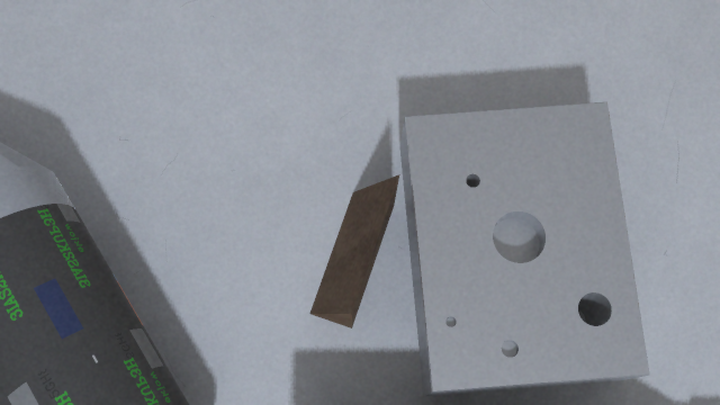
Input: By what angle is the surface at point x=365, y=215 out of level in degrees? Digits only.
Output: 69
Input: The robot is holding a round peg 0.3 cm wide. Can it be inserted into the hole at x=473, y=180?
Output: Yes.
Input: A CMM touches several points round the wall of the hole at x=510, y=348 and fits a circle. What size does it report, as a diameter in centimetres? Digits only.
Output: 0.7
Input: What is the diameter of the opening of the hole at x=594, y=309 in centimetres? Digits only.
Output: 1.4
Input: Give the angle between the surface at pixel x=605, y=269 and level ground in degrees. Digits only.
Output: 0
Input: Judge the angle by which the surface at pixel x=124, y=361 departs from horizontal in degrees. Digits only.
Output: 45
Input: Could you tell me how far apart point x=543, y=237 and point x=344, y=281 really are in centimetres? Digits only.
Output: 8.9
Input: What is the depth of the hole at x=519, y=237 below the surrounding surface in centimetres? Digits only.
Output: 1.4
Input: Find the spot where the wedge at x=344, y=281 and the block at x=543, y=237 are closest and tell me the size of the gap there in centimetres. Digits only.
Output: 0.6
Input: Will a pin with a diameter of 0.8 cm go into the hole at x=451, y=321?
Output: No.
